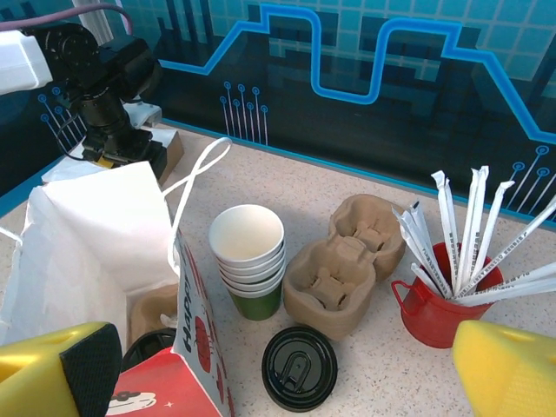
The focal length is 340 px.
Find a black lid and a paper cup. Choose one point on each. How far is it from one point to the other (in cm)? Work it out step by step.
Black lid: pixel (300, 365), depth ~ 41.2 cm
Paper cup: pixel (246, 234), depth ~ 41.8 cm
Difference in the image plane ~ 17.2 cm
Depth difference = 41.8 - 41.2 = 0.6 cm
Straight-line distance = sqrt(difference in the image plane**2 + depth difference**2) = sqrt(17.2**2 + 0.6**2) = 17.2 cm
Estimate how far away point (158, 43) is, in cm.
77.1
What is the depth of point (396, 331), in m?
0.48
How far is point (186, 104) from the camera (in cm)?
86.3
